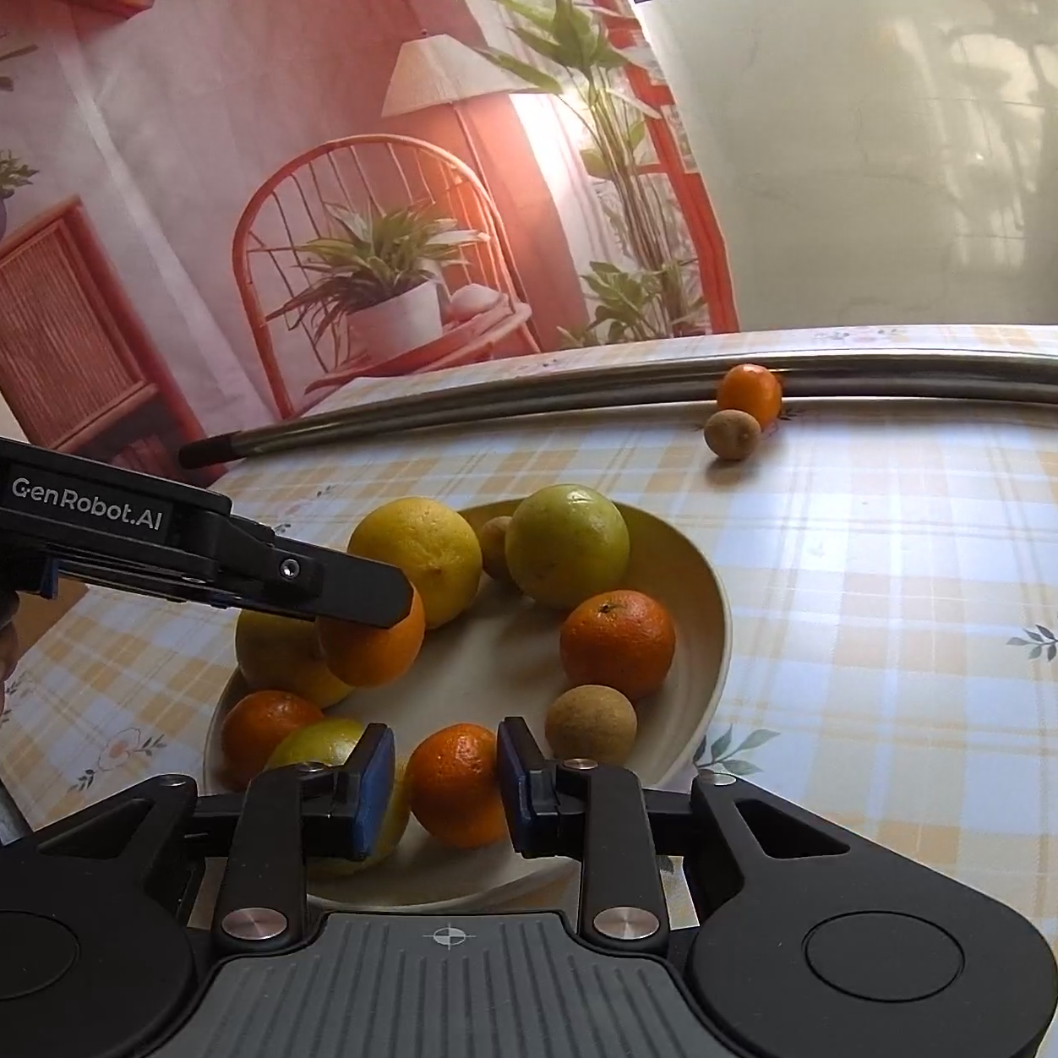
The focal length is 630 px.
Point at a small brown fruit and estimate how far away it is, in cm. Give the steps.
Pixel: (590, 723)
Opposite edges: (545, 720), (637, 727)
Apparent span = √((637 − 545)² + (727 − 720)²) = 92 px
Physical span ≈ 2.7 cm
Distance from the camera = focal length × physical span ÷ apparent span = 630 × 2.7 ÷ 92 = 18.5 cm
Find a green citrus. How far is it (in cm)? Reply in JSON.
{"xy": [564, 546], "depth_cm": 22.3}
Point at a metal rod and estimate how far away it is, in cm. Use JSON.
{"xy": [894, 368], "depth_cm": 26.1}
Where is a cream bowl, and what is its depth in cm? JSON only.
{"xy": [721, 618], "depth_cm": 17.9}
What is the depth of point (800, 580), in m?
0.212
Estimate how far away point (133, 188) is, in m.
0.605
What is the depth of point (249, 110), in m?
0.622
